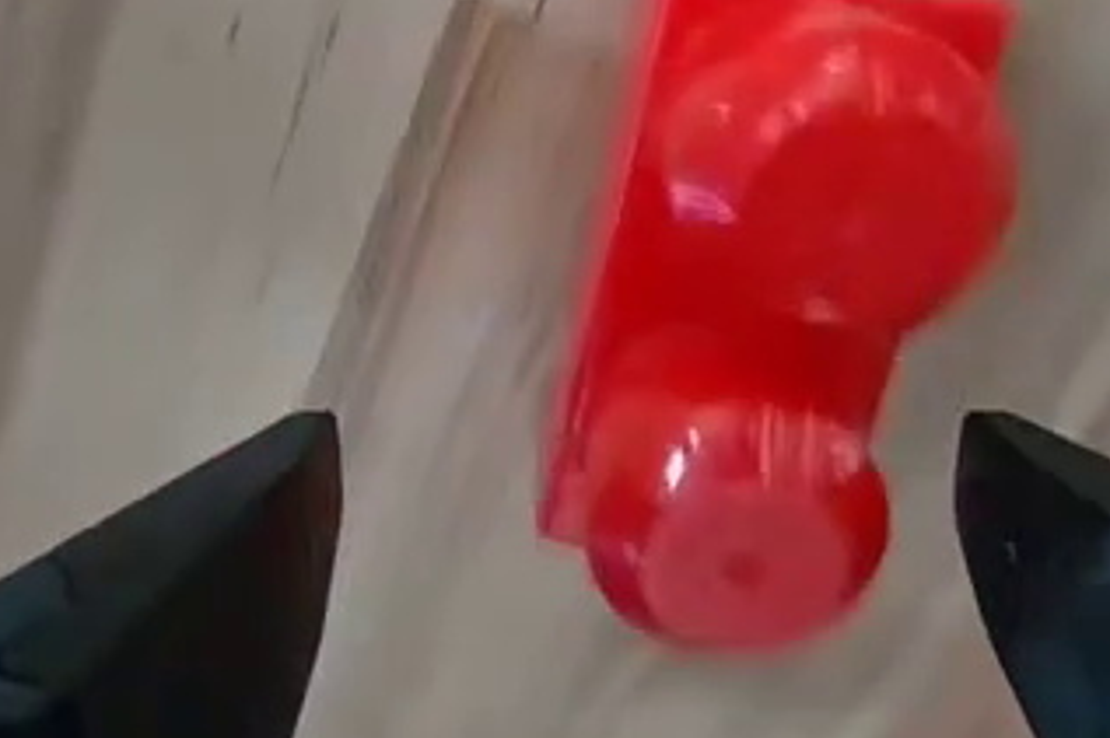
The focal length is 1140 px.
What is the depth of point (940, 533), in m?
0.142
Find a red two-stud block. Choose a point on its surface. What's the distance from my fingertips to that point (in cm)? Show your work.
Where the fingertips would meet: pixel (662, 470), depth ≈ 11.0 cm
Red two-stud block: pixel (779, 299), depth ≈ 9.4 cm
Forward = object depth − fingertip depth = 9.4 − 11.0 = -1.6 cm
Right of the fingertips ≈ 0.8 cm
Down from the fingertips ≈ -1.7 cm
Straight-line distance = √(forward² + right² + down²) = √((-1.6)² + 0.8² + (-1.7)²) = 2.5 cm
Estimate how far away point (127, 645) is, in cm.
6.4
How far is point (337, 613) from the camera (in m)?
0.147
